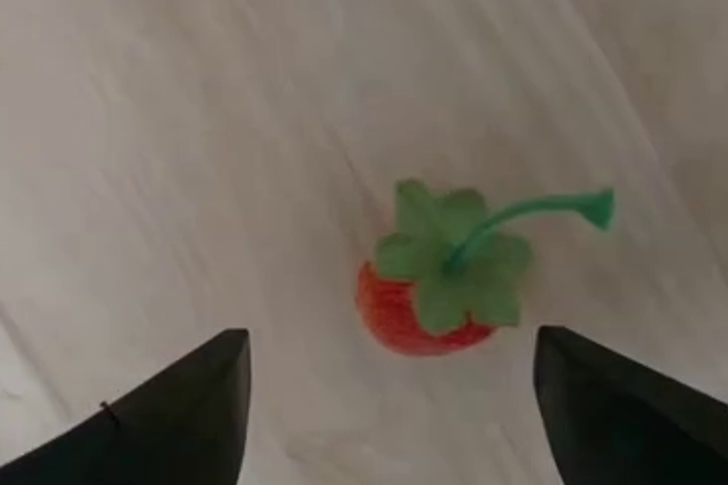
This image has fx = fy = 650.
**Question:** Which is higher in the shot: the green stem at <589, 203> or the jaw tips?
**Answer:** the green stem at <589, 203>

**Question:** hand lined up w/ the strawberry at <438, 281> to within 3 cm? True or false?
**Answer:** true

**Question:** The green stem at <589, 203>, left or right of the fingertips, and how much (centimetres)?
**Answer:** right 3.4

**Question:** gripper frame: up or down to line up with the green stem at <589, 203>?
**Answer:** up

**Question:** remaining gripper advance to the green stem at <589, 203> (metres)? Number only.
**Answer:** 0.010

